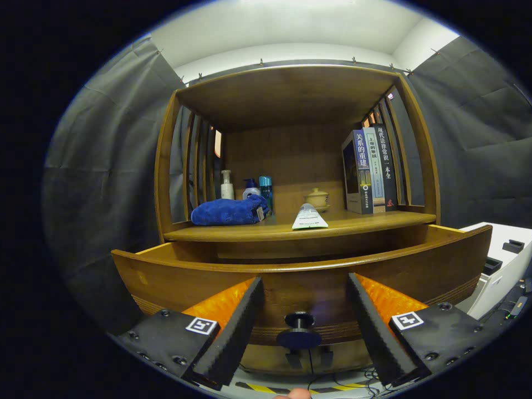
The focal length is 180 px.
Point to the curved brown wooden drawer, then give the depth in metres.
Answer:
(299,277), 0.146 metres

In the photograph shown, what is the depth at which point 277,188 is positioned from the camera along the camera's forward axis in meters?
0.648

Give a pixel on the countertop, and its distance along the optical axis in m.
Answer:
(299, 229), 0.290 m

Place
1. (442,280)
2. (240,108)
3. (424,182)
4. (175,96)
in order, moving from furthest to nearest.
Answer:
1. (240,108)
2. (175,96)
3. (424,182)
4. (442,280)

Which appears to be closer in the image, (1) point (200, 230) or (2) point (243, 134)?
(1) point (200, 230)

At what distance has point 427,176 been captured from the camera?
24.5cm

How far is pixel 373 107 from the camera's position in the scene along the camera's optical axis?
42.9cm

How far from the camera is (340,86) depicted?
35.2 centimetres

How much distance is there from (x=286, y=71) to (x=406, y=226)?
0.441 m

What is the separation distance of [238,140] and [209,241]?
497mm

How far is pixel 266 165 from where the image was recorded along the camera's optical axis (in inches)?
25.75

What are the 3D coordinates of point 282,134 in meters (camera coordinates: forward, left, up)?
(0.638, -0.054, 0.276)

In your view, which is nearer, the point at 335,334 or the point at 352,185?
the point at 335,334

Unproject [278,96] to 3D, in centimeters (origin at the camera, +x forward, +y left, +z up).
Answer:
(42.5, -1.8, 32.6)

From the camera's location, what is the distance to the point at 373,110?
443mm

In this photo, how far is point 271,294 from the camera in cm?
15.0

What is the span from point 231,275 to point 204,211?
307 millimetres

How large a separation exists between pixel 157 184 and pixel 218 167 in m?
0.319

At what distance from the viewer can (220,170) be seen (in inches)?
25.57
